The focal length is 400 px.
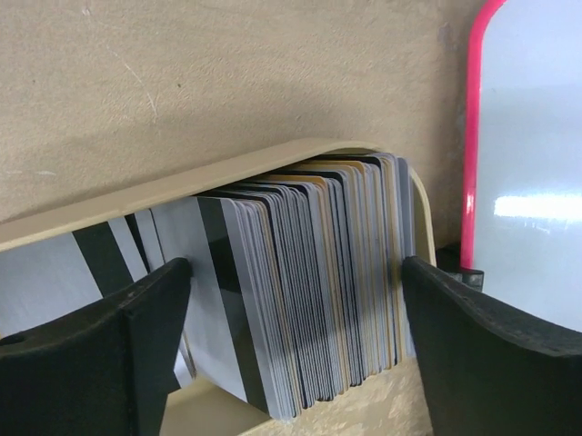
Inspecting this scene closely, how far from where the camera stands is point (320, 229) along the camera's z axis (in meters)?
0.122

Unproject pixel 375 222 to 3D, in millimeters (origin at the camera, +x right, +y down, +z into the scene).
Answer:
(28, 2, 130)

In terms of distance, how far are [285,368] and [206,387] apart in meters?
0.084

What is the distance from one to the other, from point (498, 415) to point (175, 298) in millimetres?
97

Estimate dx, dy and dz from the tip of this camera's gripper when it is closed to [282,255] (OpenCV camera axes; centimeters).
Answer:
(-0.4, -0.6, -3.0)

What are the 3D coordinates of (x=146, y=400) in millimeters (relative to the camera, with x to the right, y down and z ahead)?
(-39, 49, 106)

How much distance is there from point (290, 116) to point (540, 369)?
0.450ft

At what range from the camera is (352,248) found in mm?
128

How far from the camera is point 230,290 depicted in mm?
127

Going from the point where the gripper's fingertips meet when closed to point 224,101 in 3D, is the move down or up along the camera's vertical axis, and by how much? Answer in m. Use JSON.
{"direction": "up", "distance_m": 0.066}

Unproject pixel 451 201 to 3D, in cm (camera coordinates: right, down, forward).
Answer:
(8.8, -0.9, 21.5)

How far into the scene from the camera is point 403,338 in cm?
14.7

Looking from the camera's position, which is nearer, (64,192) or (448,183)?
(64,192)

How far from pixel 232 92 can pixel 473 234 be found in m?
0.134

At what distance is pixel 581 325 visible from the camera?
0.610 feet

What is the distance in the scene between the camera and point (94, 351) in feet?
0.262

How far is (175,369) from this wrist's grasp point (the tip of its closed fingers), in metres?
0.082

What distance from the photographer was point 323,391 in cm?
13.8

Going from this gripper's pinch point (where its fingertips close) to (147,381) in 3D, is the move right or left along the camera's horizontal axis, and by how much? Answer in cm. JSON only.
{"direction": "left", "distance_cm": 4.1}

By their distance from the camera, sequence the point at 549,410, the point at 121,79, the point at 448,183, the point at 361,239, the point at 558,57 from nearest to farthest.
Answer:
1. the point at 549,410
2. the point at 361,239
3. the point at 121,79
4. the point at 558,57
5. the point at 448,183

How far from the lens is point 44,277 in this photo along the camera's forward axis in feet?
0.491

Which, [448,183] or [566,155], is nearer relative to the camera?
[566,155]

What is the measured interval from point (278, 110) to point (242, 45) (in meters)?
0.029

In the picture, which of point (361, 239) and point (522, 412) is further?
point (361, 239)

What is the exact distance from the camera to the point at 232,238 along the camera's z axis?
4.60 inches

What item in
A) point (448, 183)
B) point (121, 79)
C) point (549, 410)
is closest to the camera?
point (549, 410)

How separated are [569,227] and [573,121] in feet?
0.159
